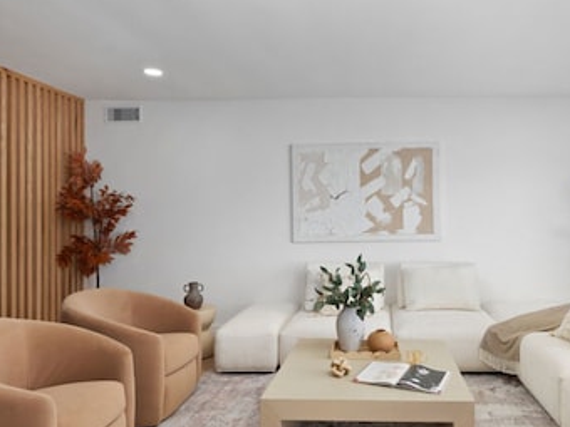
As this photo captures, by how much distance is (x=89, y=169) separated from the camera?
4.65m

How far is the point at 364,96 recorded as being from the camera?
4.29m

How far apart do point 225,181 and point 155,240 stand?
953 millimetres

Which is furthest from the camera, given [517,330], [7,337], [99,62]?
[99,62]

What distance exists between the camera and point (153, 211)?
4.78 m

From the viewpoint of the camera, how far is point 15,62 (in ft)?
12.8

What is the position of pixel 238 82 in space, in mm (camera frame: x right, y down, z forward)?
(-354, -1161, 4054)

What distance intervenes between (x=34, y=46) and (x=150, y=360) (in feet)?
7.86

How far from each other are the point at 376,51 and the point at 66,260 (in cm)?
348

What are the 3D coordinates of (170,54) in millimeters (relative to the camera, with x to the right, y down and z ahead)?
(-788, -1165, 3462)

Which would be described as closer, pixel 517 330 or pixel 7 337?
pixel 7 337

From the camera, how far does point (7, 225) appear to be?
4.05 metres

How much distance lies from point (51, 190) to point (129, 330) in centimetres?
236

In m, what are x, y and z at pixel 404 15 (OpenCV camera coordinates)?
(0.74, -1.18, 2.52)

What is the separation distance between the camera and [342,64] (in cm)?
343

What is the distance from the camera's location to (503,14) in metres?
2.38

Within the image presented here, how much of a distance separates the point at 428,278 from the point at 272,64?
2.32 m

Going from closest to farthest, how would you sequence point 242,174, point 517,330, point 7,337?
point 7,337 < point 517,330 < point 242,174

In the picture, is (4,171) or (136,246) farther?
(136,246)

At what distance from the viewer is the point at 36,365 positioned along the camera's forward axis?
2458mm

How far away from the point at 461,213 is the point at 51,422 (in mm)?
3614

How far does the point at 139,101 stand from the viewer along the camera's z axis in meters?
4.84

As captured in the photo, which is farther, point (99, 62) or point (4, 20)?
point (99, 62)
